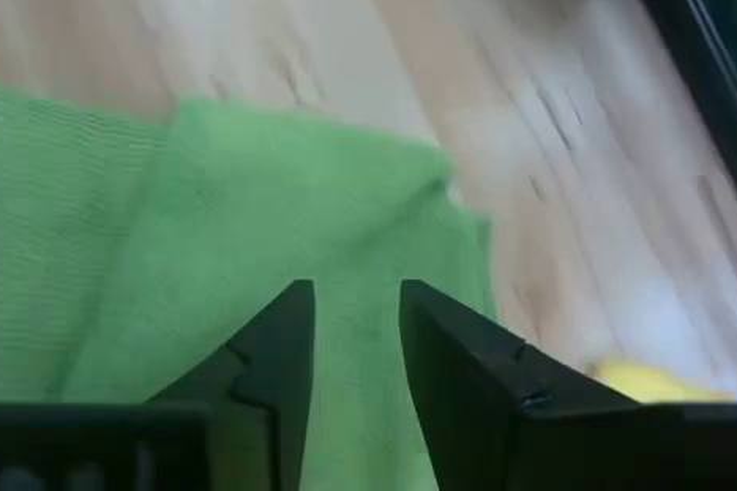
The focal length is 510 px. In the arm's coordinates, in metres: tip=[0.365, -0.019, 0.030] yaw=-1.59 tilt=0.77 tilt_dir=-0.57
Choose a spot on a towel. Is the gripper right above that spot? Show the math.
Towel: at (51, 243)
Where the gripper would land: (278, 311)
Offset right in the image ≈ -0.060 m
Offset up in the image ≈ 0.014 m
Image right, in the arm's axes = (cos(yaw), sin(yaw)) = (cos(-1.59), sin(-1.59)) = (-0.019, -1.000)
Image up, in the arm's axes = (-sin(yaw), cos(yaw)) = (1.000, -0.019)
Move = offset right * image right + offset up * image up = -0.060 * (-0.019, -1.000) + 0.014 * (1.000, -0.019) = (0.015, 0.060) m
Target = tip + move = (0.365, -0.019) + (0.015, 0.060) = (0.380, 0.041) m
Length of the move = sqrt(0.015^2 + 0.060^2) = 0.062 m
Lined up (within 0.02 m)? 0.062 >= 0.02, so no
